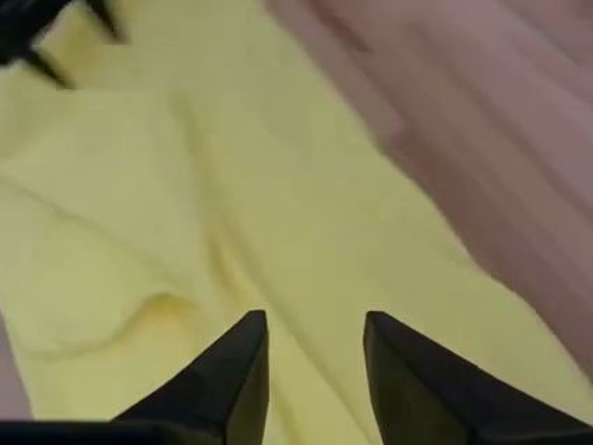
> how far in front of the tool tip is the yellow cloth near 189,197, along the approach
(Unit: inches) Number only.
7
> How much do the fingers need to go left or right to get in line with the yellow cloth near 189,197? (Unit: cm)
left by 6
